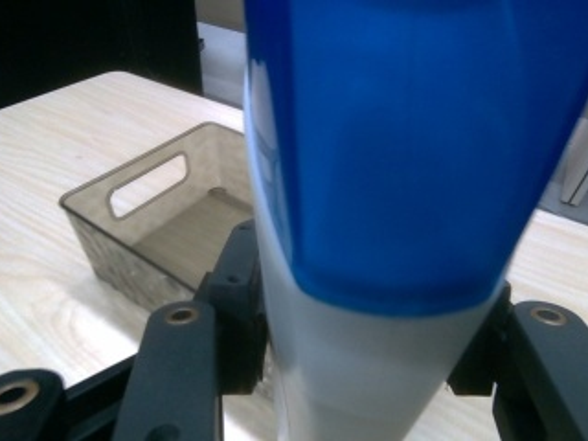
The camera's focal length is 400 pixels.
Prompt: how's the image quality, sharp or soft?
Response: a bit soft and grainy

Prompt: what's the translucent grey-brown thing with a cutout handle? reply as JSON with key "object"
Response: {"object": "basket"}

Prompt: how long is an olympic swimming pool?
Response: An Olympic swimming pool is 50 metres long.

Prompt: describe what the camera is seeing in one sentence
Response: A gripper with dark fingers is holding a blue and white container up close, with an empty see-through basket on a light wood-grain table behind it.

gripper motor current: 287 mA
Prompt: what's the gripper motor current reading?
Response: 287 mA

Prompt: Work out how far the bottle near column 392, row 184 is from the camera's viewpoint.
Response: 4.7cm

